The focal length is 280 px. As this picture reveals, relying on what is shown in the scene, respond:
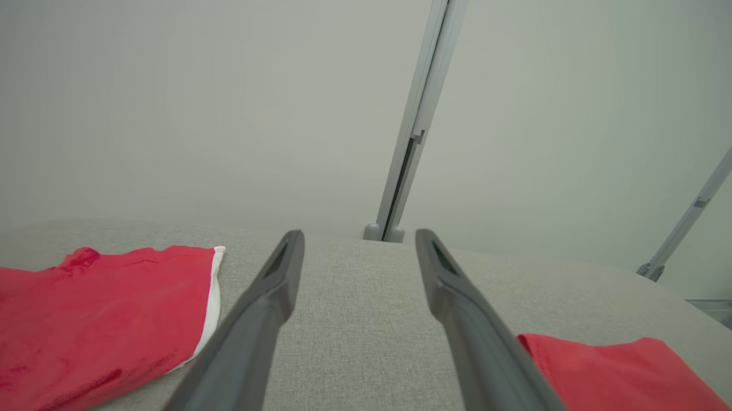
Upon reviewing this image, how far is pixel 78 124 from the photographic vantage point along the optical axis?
0.54m

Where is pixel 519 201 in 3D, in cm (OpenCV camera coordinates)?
(42.7, -4.6, 78.8)

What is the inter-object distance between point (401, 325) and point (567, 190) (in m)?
0.77

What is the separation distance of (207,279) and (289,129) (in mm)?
440

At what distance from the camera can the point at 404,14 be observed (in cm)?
55.0

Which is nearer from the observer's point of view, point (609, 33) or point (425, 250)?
point (425, 250)

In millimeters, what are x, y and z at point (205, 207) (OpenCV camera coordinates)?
(-387, -24, 668)

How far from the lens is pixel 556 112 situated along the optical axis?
683 mm

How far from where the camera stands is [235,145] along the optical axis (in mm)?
614

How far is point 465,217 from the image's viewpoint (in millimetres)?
792

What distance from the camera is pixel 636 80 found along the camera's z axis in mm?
669

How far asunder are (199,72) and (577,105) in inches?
33.89

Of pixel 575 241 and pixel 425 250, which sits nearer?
pixel 425 250

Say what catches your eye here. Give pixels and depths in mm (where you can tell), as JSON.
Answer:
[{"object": "crumpled garment", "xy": [103, 319], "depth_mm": 192}, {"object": "folded garment", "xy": [617, 371]}]

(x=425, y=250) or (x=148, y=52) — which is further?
(x=148, y=52)

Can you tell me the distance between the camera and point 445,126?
666mm

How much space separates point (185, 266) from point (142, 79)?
1.593ft

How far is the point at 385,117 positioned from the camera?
63.6 centimetres
